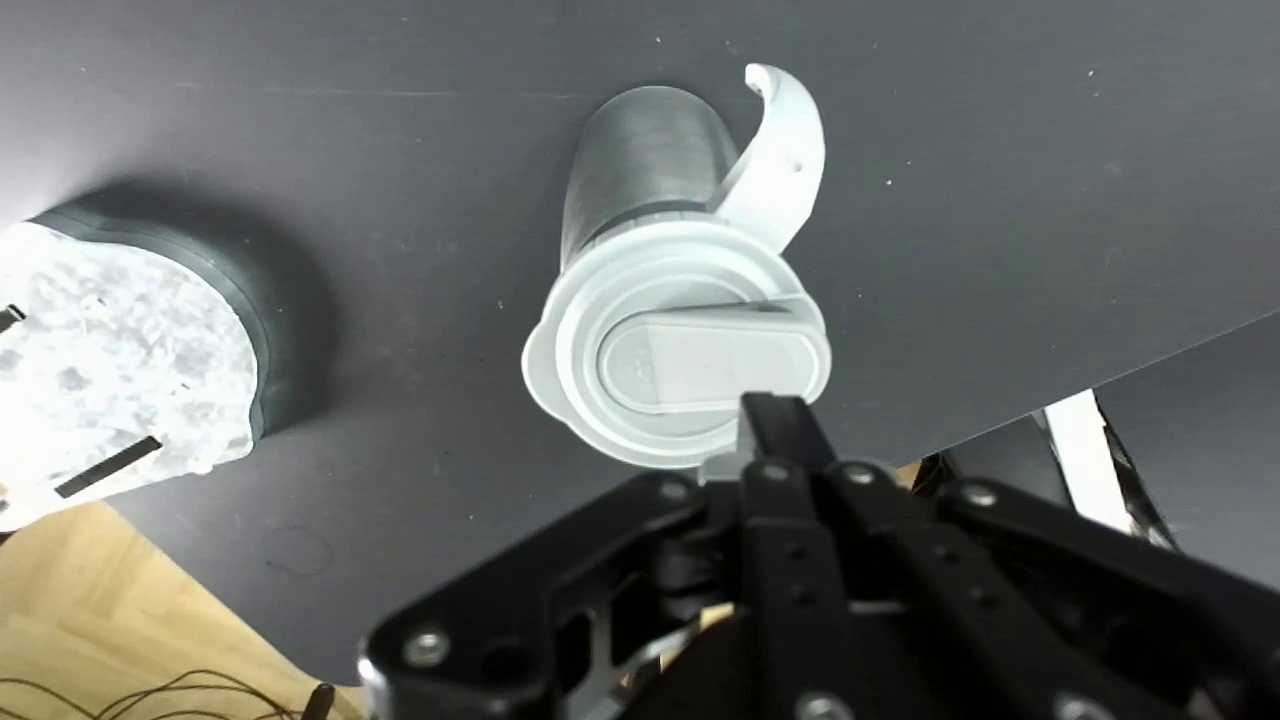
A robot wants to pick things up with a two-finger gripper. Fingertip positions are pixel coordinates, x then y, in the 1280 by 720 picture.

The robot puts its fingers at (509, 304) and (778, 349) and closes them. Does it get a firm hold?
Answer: No

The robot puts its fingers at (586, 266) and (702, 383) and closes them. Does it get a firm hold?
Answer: No

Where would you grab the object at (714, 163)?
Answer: [[567, 218], [740, 402]]

